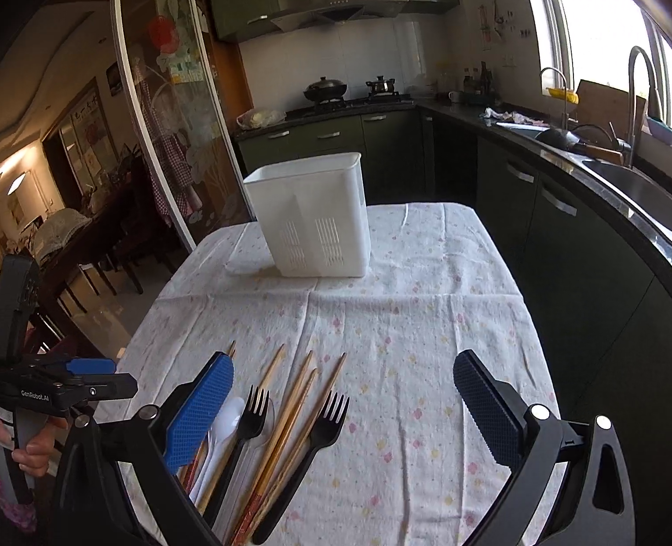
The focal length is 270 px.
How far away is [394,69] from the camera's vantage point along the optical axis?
5.726ft

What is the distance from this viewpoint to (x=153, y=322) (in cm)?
38.7

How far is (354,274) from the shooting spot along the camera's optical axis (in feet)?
1.23

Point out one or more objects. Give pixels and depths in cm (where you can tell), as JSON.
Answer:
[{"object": "forks", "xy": [318, 435], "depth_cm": 21.4}, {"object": "dark kitchen counter", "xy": [586, 183]}, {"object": "sink", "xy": [646, 198]}, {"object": "holder", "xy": [316, 215], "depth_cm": 32.0}, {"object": "glass sliding door", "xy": [166, 136]}]

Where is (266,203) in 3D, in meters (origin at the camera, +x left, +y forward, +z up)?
(0.086, 0.322, 0.087)

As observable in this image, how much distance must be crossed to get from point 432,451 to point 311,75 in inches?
96.17

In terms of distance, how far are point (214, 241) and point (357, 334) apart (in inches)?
16.63

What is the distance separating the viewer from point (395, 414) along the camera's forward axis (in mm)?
219

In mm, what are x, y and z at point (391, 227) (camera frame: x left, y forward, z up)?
(-97, 465, 81)

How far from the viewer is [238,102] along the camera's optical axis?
5.801 feet

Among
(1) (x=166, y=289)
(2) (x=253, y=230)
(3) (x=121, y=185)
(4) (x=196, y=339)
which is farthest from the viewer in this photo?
(3) (x=121, y=185)

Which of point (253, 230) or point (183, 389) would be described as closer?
point (183, 389)

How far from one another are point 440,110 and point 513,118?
440mm

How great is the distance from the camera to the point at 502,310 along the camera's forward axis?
10.95 inches

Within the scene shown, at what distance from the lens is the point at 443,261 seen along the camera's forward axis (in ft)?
1.21

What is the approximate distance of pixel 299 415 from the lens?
0.773ft

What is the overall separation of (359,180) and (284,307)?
0.19m

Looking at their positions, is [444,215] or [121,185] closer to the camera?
[444,215]
